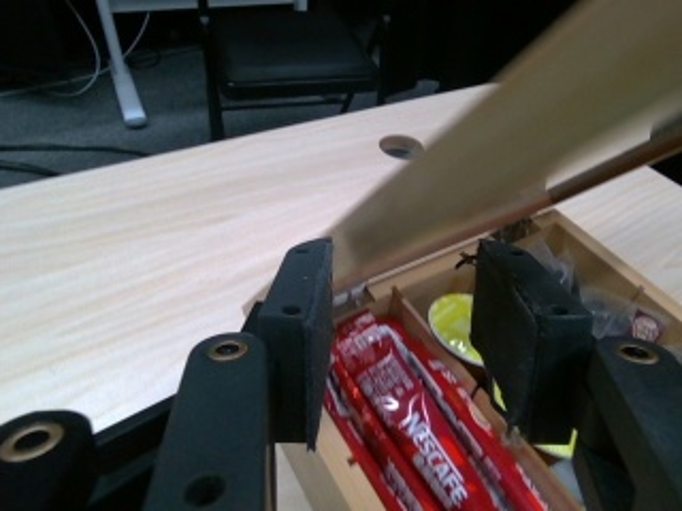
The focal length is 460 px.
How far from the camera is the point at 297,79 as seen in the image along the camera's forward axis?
1.112 m

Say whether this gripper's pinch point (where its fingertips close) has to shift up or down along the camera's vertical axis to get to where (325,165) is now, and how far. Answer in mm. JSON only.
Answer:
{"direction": "up", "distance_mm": 98}

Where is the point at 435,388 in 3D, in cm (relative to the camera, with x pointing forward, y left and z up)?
(21.1, -4.4, -6.1)

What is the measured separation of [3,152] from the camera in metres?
1.483

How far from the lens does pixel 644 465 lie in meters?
0.050

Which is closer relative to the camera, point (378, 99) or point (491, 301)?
point (491, 301)

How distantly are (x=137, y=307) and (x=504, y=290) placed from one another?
29.9 centimetres

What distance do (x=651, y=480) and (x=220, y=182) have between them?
423 mm

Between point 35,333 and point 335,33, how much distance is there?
120.0 centimetres

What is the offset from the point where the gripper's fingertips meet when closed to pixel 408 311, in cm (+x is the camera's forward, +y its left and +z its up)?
(13.4, -2.0, -2.3)

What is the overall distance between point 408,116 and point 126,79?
1.613 m

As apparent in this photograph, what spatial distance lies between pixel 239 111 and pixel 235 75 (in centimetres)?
64.3

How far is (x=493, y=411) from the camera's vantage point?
8.18 inches

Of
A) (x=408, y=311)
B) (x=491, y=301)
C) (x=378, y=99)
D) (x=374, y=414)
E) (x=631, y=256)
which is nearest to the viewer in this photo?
(x=491, y=301)

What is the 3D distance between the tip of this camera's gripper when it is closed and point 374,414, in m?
0.115

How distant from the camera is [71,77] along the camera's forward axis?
6.013 ft

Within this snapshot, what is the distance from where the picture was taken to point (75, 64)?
1882mm

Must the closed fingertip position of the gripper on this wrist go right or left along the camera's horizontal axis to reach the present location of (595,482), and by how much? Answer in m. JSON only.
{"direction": "right", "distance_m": 0.021}

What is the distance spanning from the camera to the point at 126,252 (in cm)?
36.4

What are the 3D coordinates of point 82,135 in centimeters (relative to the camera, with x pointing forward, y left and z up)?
(158.8, 86.3, 40.3)

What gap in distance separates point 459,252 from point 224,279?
6.89 inches

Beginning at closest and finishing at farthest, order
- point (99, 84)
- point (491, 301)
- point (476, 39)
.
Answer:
point (491, 301), point (476, 39), point (99, 84)

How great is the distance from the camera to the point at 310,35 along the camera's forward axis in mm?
1254

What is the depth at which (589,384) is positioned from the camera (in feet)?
0.224

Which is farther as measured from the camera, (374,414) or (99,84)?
(99,84)

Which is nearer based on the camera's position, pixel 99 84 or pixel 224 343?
pixel 224 343

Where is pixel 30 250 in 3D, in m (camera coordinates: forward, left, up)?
(0.359, 0.232, 0.004)
